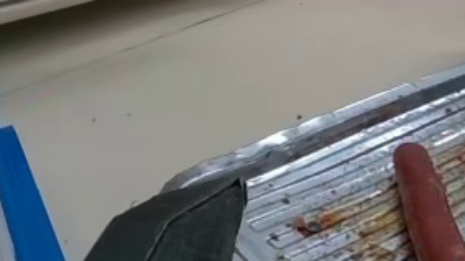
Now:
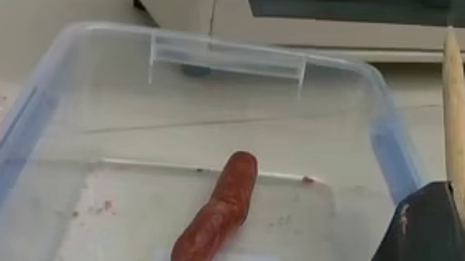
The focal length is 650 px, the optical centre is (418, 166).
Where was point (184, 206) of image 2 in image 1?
out of view
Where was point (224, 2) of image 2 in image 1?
out of view
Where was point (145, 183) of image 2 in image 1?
out of view
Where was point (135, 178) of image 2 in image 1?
out of view
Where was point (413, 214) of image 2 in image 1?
on the gripper
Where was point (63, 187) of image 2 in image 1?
out of view
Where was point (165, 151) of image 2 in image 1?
out of view
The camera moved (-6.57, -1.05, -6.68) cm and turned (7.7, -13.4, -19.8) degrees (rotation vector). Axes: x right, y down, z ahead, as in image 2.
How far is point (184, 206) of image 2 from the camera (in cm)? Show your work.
Match in image 1: out of view, so can't triangulate
Depth ≈ 29.8 cm
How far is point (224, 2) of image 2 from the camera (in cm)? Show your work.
Match in image 1: out of view, so can't triangulate
Depth ≈ 38.6 cm
